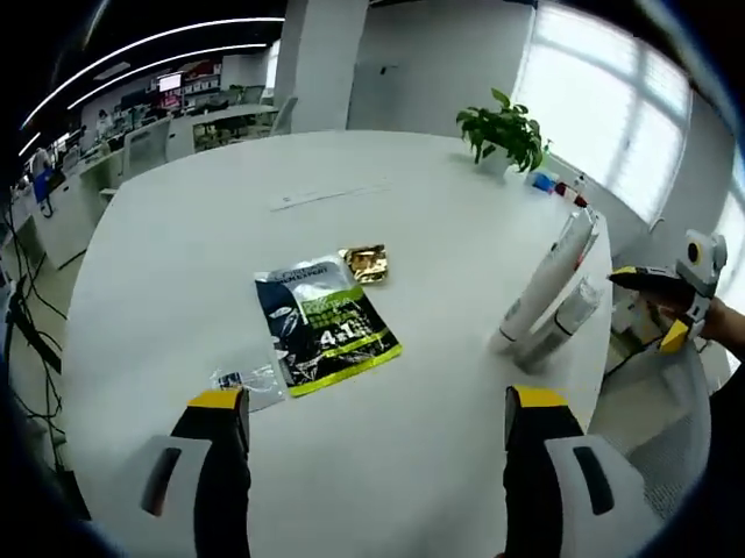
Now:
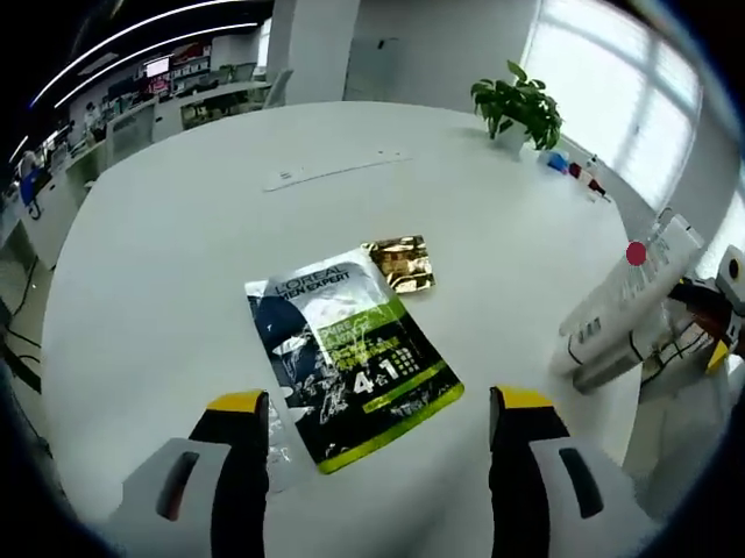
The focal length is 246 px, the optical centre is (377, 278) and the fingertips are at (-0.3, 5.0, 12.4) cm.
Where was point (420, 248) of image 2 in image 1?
[381, 253]
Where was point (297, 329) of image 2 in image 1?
[287, 302]
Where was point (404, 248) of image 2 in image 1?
[368, 253]
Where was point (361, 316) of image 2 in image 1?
[332, 296]
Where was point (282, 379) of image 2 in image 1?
[273, 332]
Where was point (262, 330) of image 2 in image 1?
[263, 302]
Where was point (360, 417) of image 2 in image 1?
[323, 360]
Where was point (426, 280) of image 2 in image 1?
[382, 275]
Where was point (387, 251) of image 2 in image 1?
[356, 255]
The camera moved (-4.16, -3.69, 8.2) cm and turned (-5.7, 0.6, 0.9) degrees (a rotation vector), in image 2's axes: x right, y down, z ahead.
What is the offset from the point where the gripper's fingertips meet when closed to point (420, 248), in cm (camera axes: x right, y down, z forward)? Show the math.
Same point in image 1: (381, 253)
Lens distortion: small
Corrected for the turn = (381, 253) rotated by (5.7, -0.6, -0.9) degrees = (378, 228)
Parallax in x = 378 - 420 = -42 px
Pixels from centre = 378 - 377 = 1 px
Depth = (focal length * move right - pixels from centre * move ahead) / parallax = (246 * (-4.16) - 1 * 8.2) / (-42) = (-1023.36 - 8.2) / (-42) = -1031.56 / (-42) = 24.6 cm
Right of the camera = (x - centre x) * depth / focal length = (420 - 377) * 24.6 / 246 = 4.3 cm
Down from the camera = (y - centre y) * depth / focal length = (248 - 278) * 24.6 / 246 = -3.0 cm
Offset = (right, down, depth) - fingertips = (4.3, -3.0, 24.6) - (-0.3, 5.0, 12.4) = (4.6, -8.0, 12.2) cm
Between the fingers? no
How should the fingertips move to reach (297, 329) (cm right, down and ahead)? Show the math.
Same point in image 1: (287, 302)
Lens distortion: small
Corrected for the turn = (287, 302) rotated by (5.7, -0.6, -0.9) degrees = (285, 279)
Parallax in y = 279 - 329 = -50 px
Pixels from centre = 279 - 278 = 1 px
Depth = (focal length * move down - pixels from centre * move ahead) / parallax = (246 * (-3.69) - 1 * 8.2) / (-50) = (-907.74 - 8.2) / (-50) = -915.94 / (-50) = 18.3 cm
Right of the camera ~ -6.3 cm
Down from the camera ~ 4.0 cm
Offset = (right, down, depth) - fingertips = (-6.3, 4.0, 18.3) - (-0.3, 5.0, 12.4) = (-6.0, -1.0, 5.9) cm
Between the fingers? no
